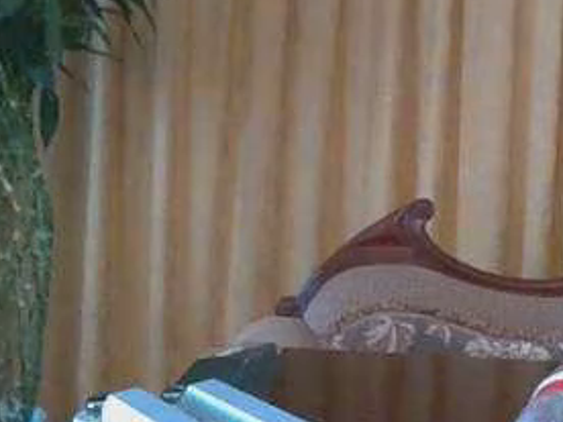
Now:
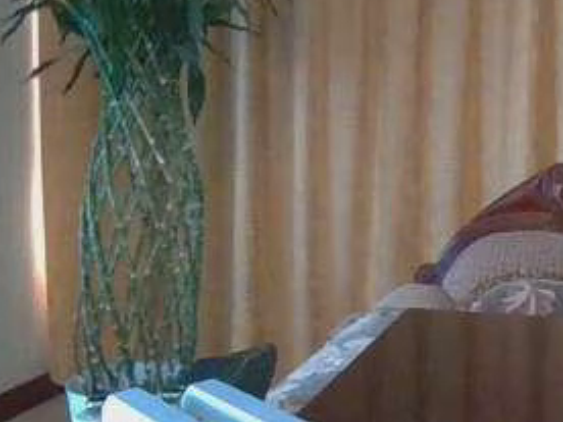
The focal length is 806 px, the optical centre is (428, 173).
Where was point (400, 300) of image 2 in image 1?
[263, 333]
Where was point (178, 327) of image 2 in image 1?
[20, 363]
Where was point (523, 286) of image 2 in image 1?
[384, 319]
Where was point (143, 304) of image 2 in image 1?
out of view
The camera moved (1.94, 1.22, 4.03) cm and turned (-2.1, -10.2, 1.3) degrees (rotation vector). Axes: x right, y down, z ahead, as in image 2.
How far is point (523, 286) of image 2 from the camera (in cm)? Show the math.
In image 1: (384, 319)
Lens distortion: small
Without the rotation = (384, 319) rotated by (2.1, 10.2, -1.3) degrees = (531, 289)
Parallax in x = 531 - 523 = 8 px, too small to triangulate
Estimated depth ≈ 167.3 cm
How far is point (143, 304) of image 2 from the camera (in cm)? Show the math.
In image 1: out of view, so can't triangulate
Estimated depth ≈ 211.4 cm
